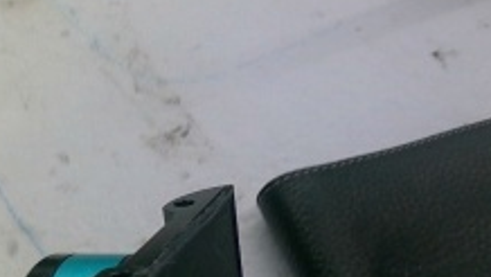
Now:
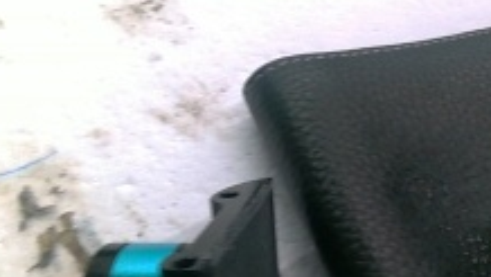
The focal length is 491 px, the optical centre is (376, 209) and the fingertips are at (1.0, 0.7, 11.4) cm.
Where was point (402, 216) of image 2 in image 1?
out of view
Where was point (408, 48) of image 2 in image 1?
[386, 154]
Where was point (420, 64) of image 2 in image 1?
[395, 166]
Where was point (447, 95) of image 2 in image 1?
[418, 191]
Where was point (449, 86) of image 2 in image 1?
[419, 183]
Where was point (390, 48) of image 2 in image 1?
[372, 155]
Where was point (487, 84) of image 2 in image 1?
[451, 178]
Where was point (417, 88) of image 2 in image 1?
[394, 187]
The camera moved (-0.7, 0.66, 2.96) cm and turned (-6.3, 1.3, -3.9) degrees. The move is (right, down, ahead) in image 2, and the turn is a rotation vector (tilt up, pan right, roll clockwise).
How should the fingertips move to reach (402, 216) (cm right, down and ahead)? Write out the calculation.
Same point in image 1: out of view, so can't triangulate
Depth ≈ 10.2 cm
Right of the camera = (x − centre x) × depth ÷ focal length = (402 − 376) × 10.2 ÷ 491 = 0.5 cm
Down from the camera = (y − centre y) × depth ÷ focal length = (216 − 209) × 10.2 ÷ 491 = 0.1 cm
Offset = (right, down, depth) − fingertips = (0.5, 0.1, 10.2) − (1.0, 0.7, 11.4) = (-0.5, -0.6, -1.2) cm
Is that point where the fingertips would close? yes
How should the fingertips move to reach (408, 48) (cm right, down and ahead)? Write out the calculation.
Same point in image 1: (386, 154)
Lens distortion: small
Corrected for the turn = (386, 154) rotated by (6.3, -1.3, 3.9) degrees = (381, 99)
Disparity in y = 99 − 48 = 51 px
Pixels from centre = 99 − 209 = -110 px
Depth = (focal length × move down − pixels from centre × move ahead) ÷ disparity = (491 × 0.66 − (-110) × 2.96) ÷ 51 = (324.06 − (-325.6)) ÷ 51 = 649.66 ÷ 51 = 12.7 cm
Right of the camera = (x − centre x) × depth ÷ focal length = (408 − 376) × 12.7 ÷ 491 = 0.8 cm
Down from the camera = (y − centre y) × depth ÷ focal length = (48 − 209) × 12.7 ÷ 491 = -4.2 cm
Offset = (right, down, depth) − fingertips = (0.8, -4.2, 12.7) − (1.0, 0.7, 11.4) = (-0.2, -4.9, 1.3) cm
Is that point where the fingertips would close? no
